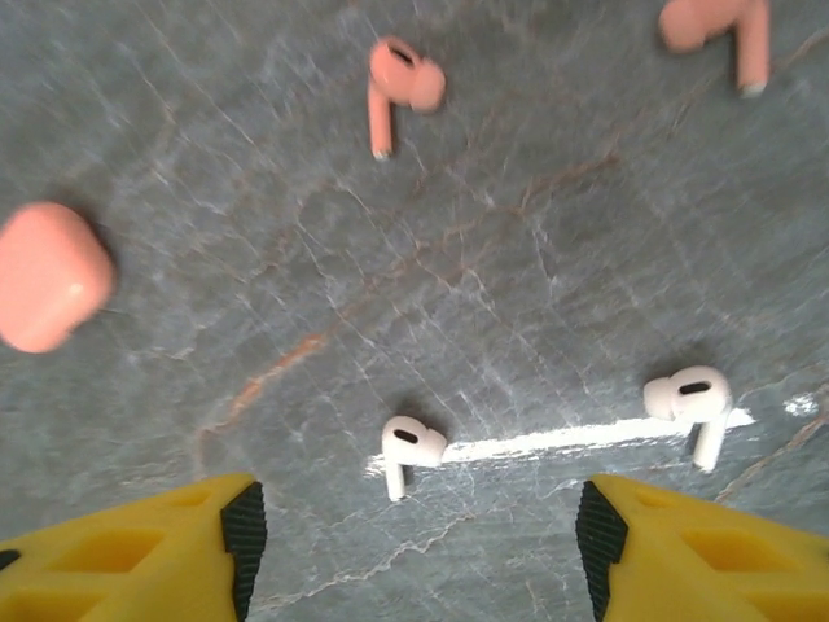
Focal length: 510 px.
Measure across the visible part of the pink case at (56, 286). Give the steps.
True size: about 5.8 cm
Edge pixels: (56, 204), (56, 347)
Size in the image = 347 - 204 = 143 px
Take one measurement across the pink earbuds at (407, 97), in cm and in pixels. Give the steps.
True size: about 2.3 cm
Edge pixels: (368, 97), (442, 97)
Size in the image = 442 - 368 = 74 px
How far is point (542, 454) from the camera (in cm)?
16.6
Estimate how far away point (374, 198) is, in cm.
16.4
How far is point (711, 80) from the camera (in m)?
0.13
